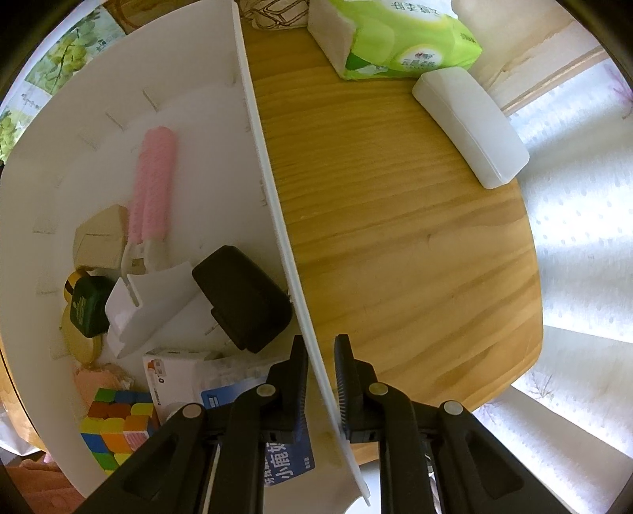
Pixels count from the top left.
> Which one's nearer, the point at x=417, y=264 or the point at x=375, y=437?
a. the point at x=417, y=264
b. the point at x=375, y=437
b.
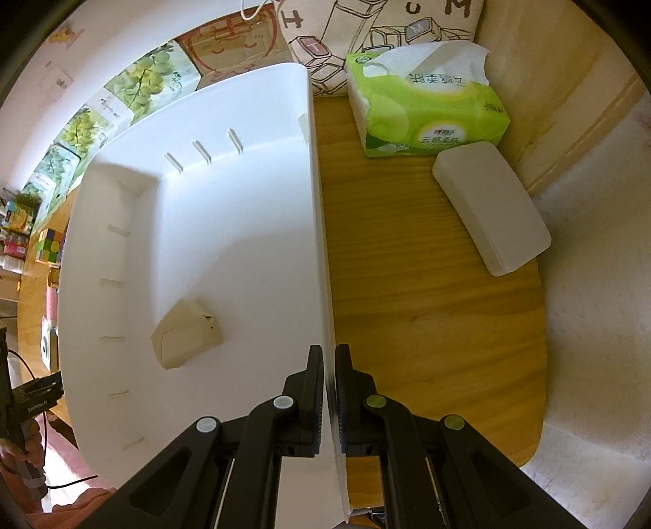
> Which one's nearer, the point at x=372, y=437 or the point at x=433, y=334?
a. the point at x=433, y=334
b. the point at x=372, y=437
b.
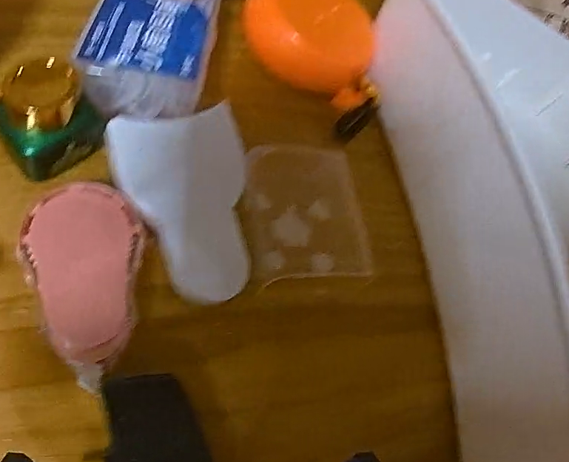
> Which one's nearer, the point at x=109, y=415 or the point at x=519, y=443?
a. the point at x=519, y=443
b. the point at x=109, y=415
b.
